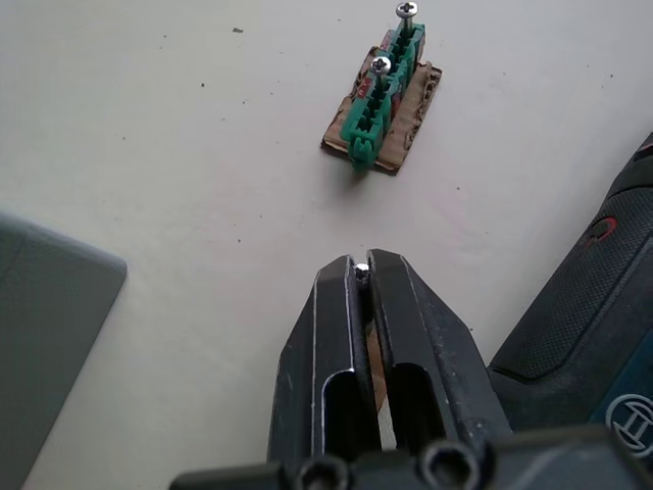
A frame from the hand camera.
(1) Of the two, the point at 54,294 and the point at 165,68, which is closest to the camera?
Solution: the point at 54,294
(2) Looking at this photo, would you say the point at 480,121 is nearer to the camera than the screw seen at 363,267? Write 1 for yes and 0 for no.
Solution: 0
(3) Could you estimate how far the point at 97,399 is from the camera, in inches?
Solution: 4.7 in
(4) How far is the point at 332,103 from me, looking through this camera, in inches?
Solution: 5.4 in
